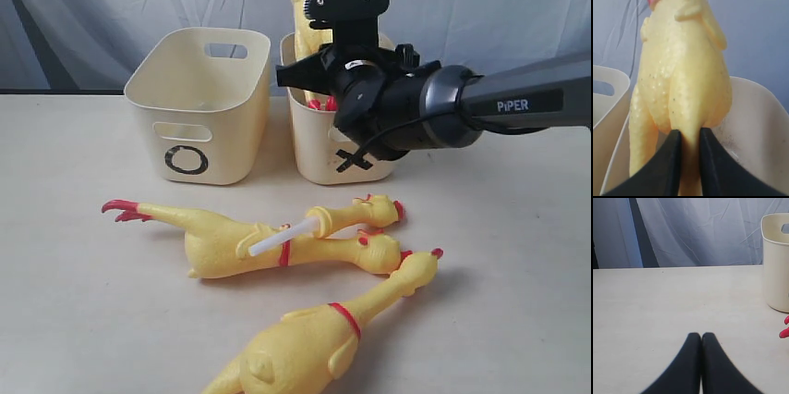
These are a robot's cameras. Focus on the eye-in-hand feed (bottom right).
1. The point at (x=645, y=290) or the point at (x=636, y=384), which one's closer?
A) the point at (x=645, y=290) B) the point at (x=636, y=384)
B
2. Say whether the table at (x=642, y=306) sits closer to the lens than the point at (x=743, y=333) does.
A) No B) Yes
A
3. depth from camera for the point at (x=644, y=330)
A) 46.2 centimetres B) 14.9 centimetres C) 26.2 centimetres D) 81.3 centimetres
A
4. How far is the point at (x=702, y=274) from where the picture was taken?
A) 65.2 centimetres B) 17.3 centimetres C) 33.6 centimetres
A
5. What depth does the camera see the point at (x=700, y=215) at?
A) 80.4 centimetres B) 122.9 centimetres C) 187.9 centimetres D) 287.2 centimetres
A
